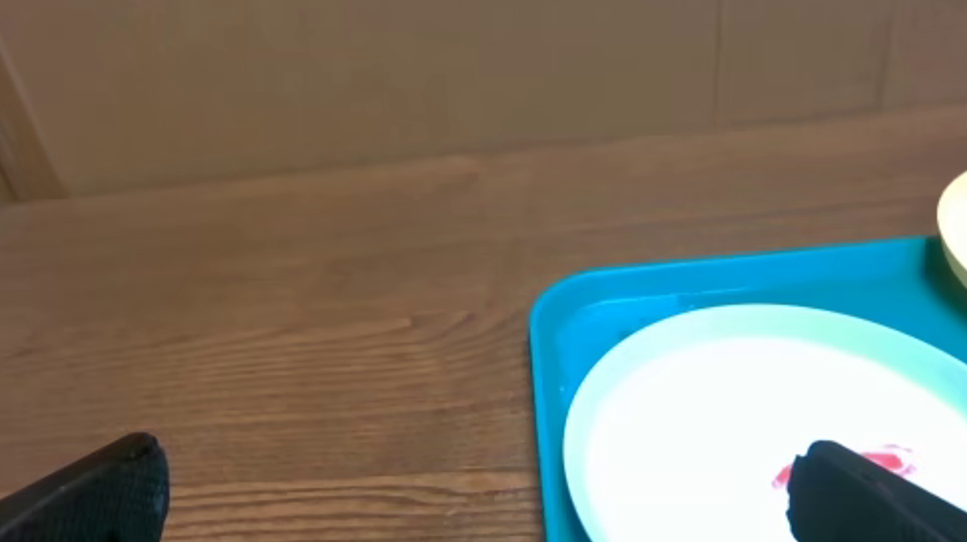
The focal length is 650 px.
- lateral offset of the blue plate at column 778, row 439 from the gripper fingers (cm)?
= right: 13.2
- What distance along the pointing axis separates the jaws from the blue plate at column 778, row 439 (cm)? Leave out the unit.
= 14.6
